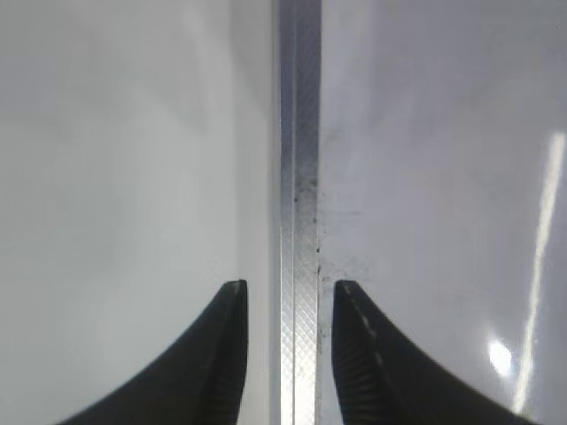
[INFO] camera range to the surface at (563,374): 237 millimetres
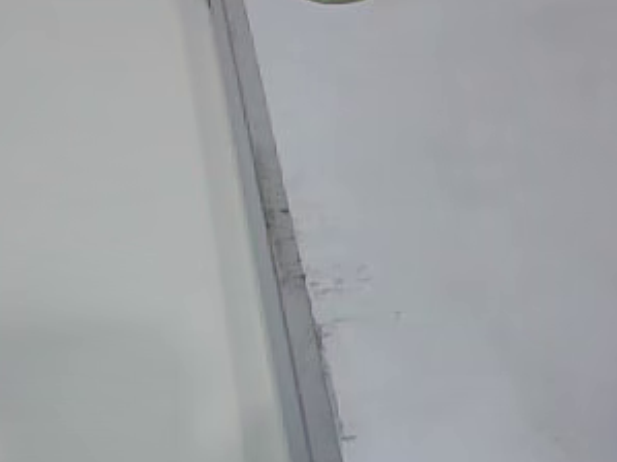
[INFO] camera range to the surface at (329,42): 527 millimetres
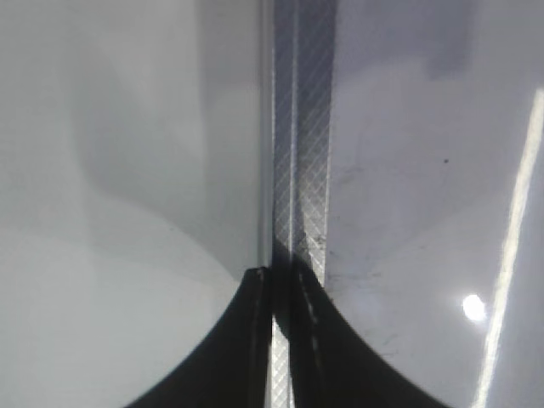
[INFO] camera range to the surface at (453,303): 140 millimetres
